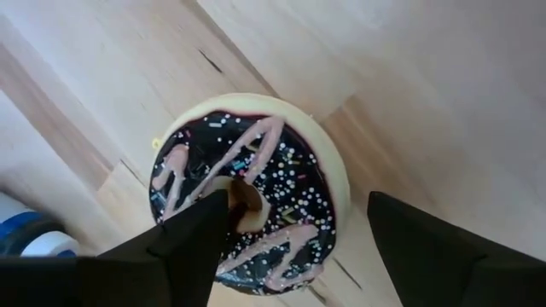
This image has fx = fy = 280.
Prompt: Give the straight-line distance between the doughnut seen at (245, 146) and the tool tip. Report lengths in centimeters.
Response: 3.5

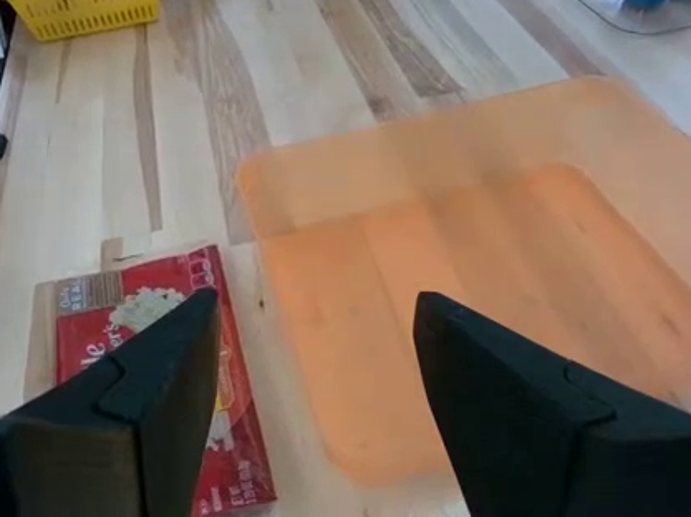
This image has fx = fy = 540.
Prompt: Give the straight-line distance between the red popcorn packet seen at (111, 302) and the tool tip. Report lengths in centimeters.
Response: 24.3

